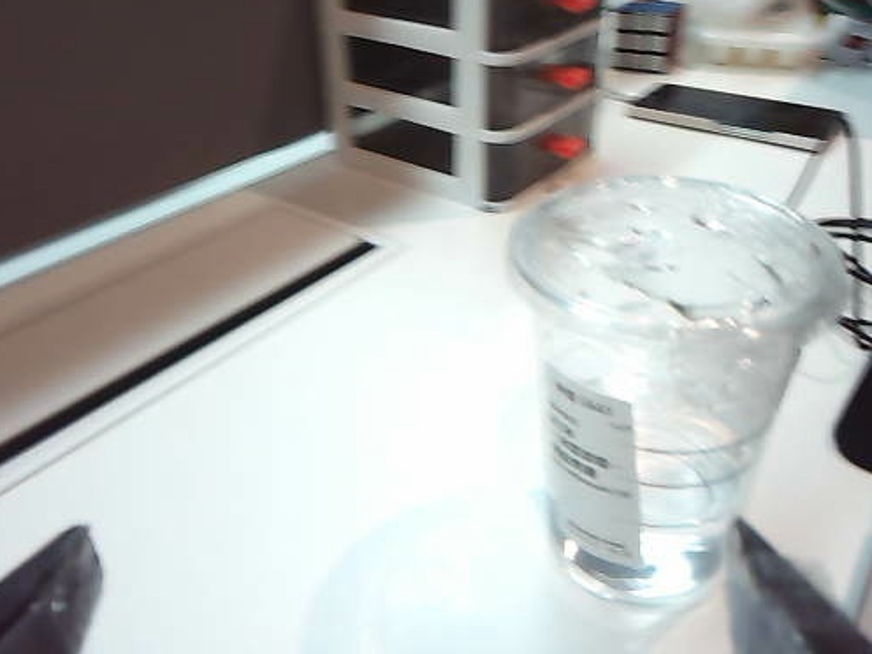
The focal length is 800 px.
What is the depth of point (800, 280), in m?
0.215
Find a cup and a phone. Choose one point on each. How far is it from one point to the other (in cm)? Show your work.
Cup: pixel (677, 292), depth ~ 20.7 cm
Phone: pixel (792, 125), depth ~ 63.5 cm
Offset in the image plane ~ 21.8 cm
Depth offset = 63.5 - 20.7 = 42.8 cm
Distance = sqrt(offset in the image plane**2 + depth offset**2) = sqrt(21.8**2 + 42.8**2) = 48.0 cm
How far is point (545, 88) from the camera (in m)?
0.519
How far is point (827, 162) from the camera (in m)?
0.589
